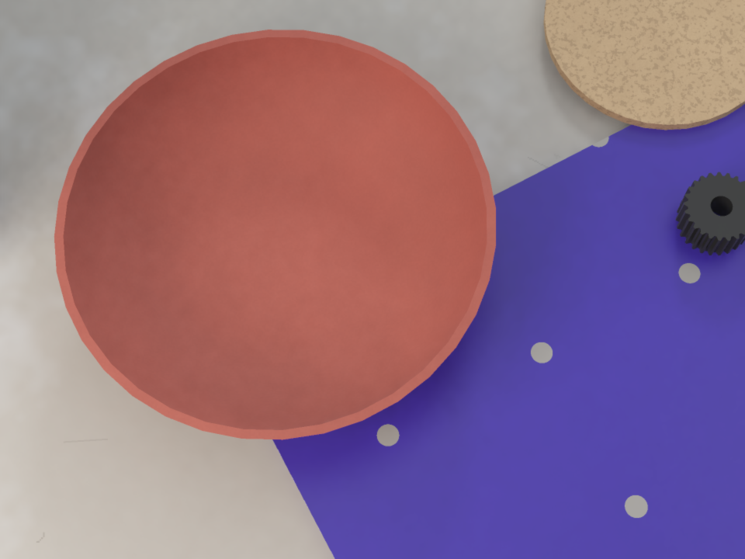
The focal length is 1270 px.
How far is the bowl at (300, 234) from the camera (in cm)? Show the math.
Real size ≈ 14.4 cm
Edge pixels: (54, 234), (495, 234)
Apparent size = 495 - 54 = 441 px
Depth = focal length × real size / apparent size = 1270 × 14.4 / 441 = 41.5 cm
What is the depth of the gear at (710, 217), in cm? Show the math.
Real size ≈ 2.8 cm
Edge pixels: (710, 173), (710, 255)
Apparent size = 255 - 173 = 82 px
Depth = focal length × real size / apparent size = 1270 × 2.8 / 82 = 43.4 cm
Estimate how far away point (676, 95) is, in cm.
46.2
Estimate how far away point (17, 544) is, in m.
0.42
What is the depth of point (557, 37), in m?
0.47
